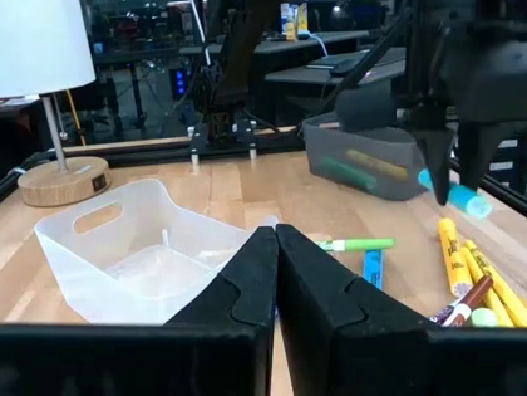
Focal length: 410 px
Suppose a robot drags the yellow marker at 459,282 a little to the right. Relative to the image, is that away from the centre or toward the centre?
away from the centre
When packing items in order from the camera's right side to its left side, would the gripper be packed before the green marker at 351,244?
no
To put the green marker at 351,244 on the opposite side of the yellow marker at 459,282 in the camera's view, should it be moved right or left?
right
